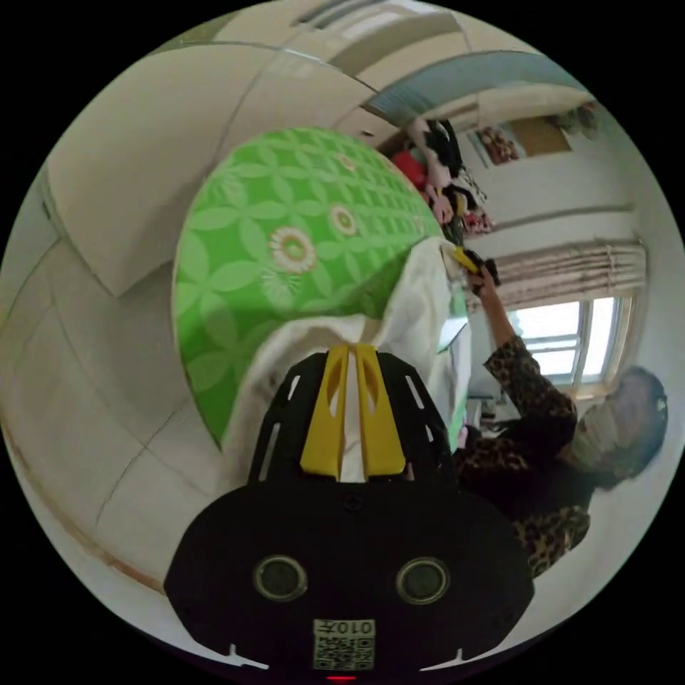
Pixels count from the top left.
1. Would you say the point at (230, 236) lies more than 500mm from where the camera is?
Nope.
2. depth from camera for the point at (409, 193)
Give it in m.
Roughly 0.675m.
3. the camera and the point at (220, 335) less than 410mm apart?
Yep.
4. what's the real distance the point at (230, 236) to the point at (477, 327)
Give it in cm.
Roughly 338.9cm.
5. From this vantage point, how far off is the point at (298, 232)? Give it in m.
Roughly 0.285m.
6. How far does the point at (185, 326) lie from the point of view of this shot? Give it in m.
Roughly 0.175m.
